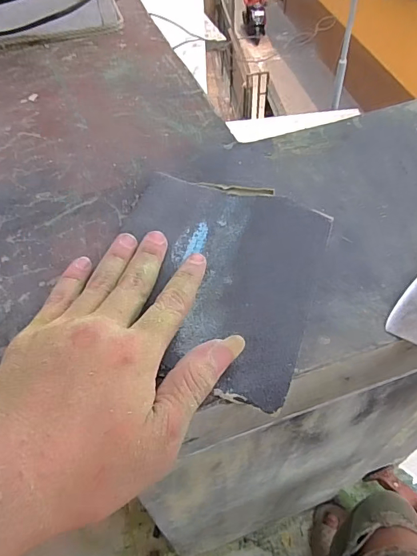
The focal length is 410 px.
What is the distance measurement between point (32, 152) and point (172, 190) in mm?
130

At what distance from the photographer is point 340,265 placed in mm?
259

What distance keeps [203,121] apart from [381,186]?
16.3cm

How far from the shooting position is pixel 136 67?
0.43 metres

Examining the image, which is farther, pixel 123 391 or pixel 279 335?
pixel 279 335

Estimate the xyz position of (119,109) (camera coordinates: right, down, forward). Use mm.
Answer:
(-81, -153, 376)

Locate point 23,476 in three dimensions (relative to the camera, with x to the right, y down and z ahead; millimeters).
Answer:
(-65, 70, 145)

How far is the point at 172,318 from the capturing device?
21.7 cm

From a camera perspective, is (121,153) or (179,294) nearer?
(179,294)

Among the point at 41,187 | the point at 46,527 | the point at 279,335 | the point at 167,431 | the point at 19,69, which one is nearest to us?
the point at 46,527

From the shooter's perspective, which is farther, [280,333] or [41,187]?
[41,187]

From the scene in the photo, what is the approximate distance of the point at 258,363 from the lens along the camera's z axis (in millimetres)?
217

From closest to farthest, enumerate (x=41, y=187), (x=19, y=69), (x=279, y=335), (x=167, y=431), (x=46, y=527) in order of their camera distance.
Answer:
(x=46, y=527)
(x=167, y=431)
(x=279, y=335)
(x=41, y=187)
(x=19, y=69)

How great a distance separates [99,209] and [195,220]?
0.07 metres

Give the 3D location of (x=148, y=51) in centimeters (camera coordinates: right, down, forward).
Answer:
(-6.6, -25.0, 45.7)

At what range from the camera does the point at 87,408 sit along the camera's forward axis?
0.17 metres

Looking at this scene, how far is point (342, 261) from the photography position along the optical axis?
10.25 inches

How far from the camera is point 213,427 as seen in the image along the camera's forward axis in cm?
23.3

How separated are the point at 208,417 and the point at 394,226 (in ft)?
0.58

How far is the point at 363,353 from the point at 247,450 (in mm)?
275

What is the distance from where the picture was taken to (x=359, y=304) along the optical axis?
9.49 inches

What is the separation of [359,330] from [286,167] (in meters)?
0.15

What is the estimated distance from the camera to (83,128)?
0.36 meters
